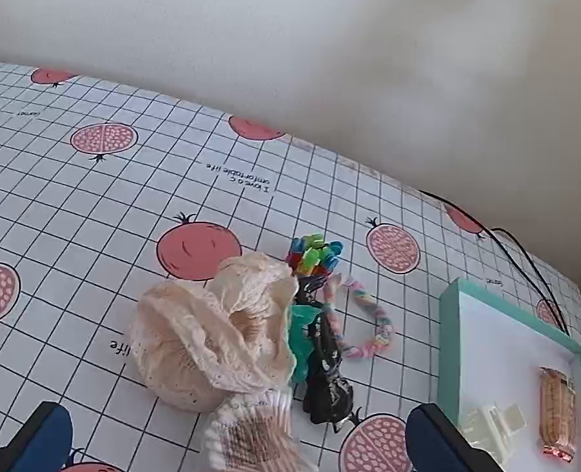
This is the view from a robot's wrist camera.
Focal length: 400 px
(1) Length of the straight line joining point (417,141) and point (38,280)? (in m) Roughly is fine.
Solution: ~0.49 meters
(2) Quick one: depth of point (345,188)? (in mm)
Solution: ~446 millimeters
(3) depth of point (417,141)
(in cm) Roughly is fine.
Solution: ~53 centimeters
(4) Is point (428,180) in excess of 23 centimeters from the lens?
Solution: Yes
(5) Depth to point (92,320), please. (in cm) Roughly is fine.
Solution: ~25 centimeters
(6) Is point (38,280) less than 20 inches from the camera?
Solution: Yes
